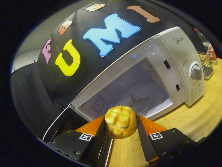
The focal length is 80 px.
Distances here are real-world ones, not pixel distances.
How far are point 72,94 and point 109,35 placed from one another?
2.120 feet

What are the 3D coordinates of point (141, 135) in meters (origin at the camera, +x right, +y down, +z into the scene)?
(0.037, 0.077, 0.069)

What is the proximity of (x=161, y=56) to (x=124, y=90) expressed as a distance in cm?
29.6

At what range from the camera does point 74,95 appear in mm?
652

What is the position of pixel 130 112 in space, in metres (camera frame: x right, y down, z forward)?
(0.033, 0.060, 0.122)

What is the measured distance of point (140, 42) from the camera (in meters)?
0.380

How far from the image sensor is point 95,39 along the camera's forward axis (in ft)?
1.434

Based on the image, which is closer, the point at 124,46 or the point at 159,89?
the point at 159,89

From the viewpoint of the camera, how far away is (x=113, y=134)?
98 mm

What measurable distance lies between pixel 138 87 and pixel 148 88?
58 mm

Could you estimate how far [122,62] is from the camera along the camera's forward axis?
13.0 cm

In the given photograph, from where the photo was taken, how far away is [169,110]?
16.5cm

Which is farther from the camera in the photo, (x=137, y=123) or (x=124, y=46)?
(x=124, y=46)

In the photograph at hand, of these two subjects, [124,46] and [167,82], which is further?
[124,46]

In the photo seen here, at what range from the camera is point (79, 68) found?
550 mm

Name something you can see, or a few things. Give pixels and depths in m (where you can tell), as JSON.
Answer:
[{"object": "glass turntable", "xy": [138, 99]}, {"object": "wire holder", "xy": [207, 68]}, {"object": "golden round bun", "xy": [121, 121], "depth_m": 0.107}, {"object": "clear bottle", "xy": [206, 45]}, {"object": "round dial", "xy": [196, 72]}, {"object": "white microwave", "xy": [179, 53]}]

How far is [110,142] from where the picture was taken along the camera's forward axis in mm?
208

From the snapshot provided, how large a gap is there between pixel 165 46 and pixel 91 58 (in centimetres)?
48.9
